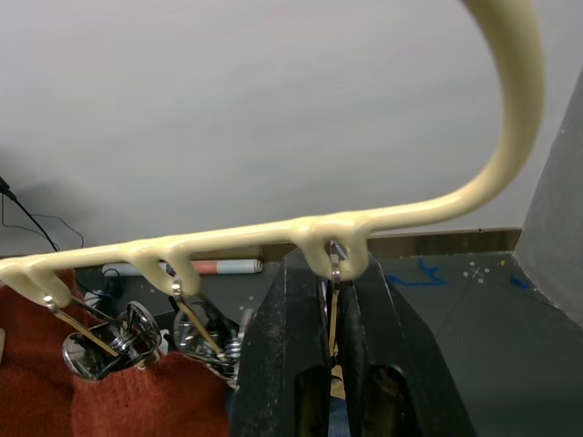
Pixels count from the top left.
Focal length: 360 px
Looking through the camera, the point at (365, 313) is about 68 millimeters away.
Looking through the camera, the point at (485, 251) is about 1007 millimeters away.
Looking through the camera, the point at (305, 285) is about 76 millimeters away.
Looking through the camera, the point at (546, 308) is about 882 millimeters away.
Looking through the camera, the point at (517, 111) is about 60 millimeters away.
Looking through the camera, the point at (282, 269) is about 81 millimeters away.
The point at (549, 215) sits 858 millimeters from the camera.
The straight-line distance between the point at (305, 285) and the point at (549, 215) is 1001 millimeters.
